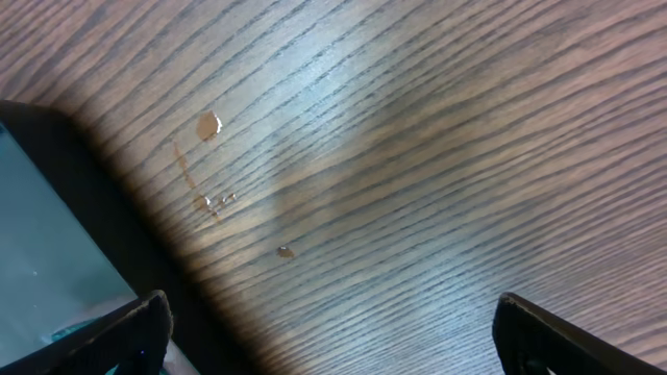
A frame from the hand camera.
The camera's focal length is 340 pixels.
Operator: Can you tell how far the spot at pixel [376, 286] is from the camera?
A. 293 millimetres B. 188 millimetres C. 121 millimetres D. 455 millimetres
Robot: B. 188 millimetres
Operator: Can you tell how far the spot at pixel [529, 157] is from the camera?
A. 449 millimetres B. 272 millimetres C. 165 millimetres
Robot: C. 165 millimetres
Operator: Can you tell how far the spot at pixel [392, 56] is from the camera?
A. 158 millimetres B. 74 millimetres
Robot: A. 158 millimetres
